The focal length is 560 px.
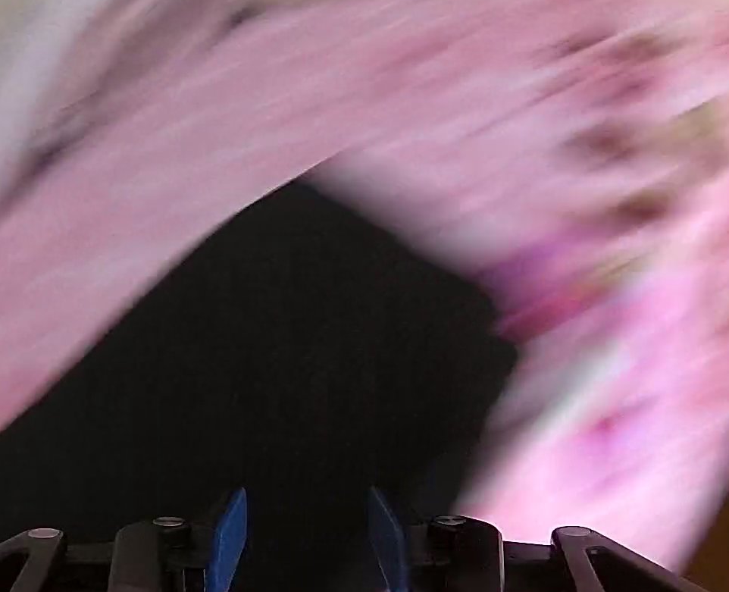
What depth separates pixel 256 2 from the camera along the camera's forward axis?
957 mm

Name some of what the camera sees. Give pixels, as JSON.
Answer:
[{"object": "pink blanket", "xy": [644, 200]}, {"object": "black garment", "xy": [273, 367]}]

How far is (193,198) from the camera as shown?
512 mm

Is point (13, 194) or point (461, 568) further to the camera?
point (13, 194)

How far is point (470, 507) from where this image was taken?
0.731 ft

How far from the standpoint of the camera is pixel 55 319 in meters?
0.473

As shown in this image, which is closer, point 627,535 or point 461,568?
point 461,568

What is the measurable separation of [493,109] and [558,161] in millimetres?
91

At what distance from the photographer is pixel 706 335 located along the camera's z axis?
0.285 meters

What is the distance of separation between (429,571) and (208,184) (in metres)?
0.484

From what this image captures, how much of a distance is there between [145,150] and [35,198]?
0.239m

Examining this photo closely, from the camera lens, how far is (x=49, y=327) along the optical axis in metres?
0.466

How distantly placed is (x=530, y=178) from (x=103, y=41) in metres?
0.785

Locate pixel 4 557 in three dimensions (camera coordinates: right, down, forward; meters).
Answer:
(-0.056, 0.040, 0.068)

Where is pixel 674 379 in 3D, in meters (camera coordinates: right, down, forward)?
(0.167, 0.039, 0.268)

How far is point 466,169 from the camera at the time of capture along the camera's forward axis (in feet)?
1.159

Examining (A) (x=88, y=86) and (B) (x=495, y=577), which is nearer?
(B) (x=495, y=577)

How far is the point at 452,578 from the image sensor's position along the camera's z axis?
0.075 m
